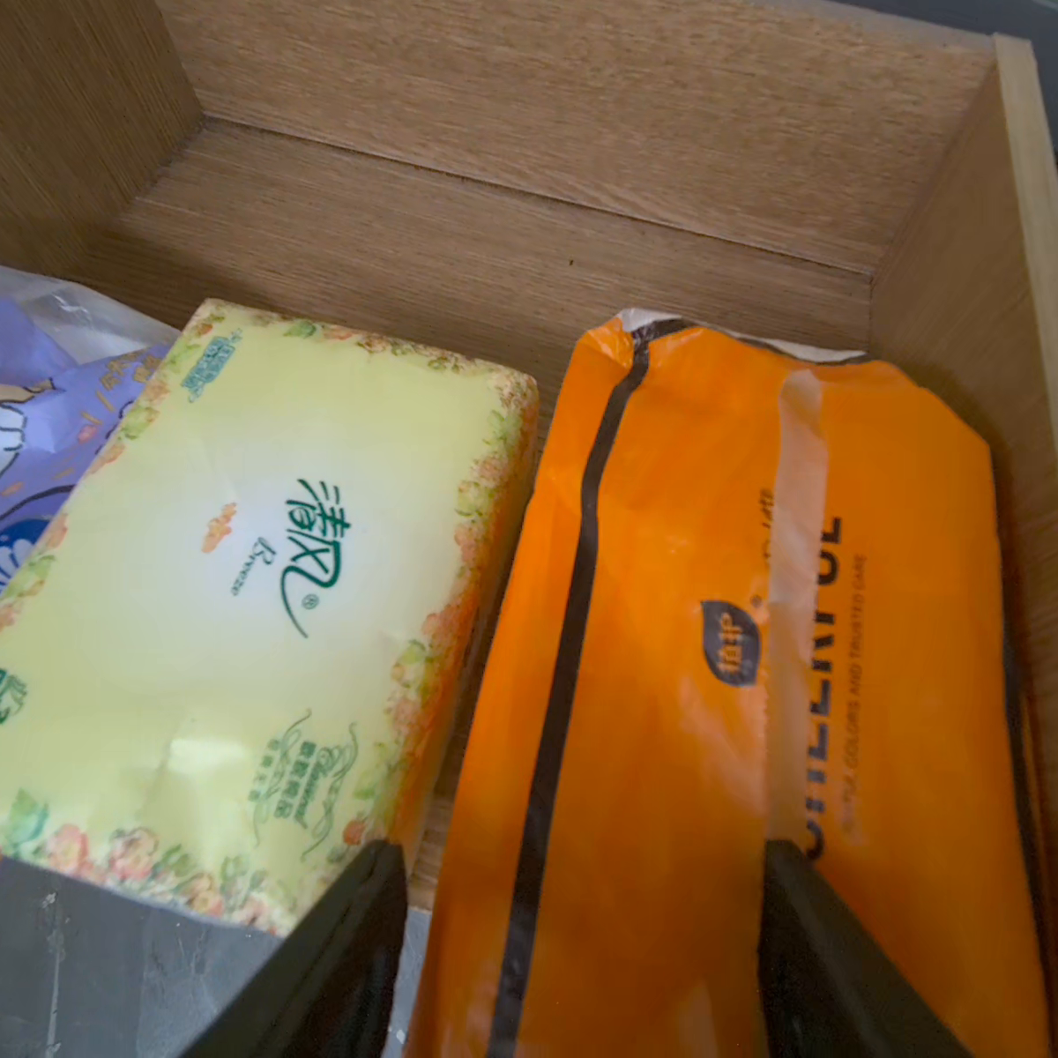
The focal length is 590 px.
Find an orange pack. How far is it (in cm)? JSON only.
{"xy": [755, 592], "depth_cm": 10.7}
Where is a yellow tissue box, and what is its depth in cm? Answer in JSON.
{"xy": [184, 718], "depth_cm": 10.7}
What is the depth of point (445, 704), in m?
0.123
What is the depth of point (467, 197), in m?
0.254
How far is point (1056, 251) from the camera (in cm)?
14.4
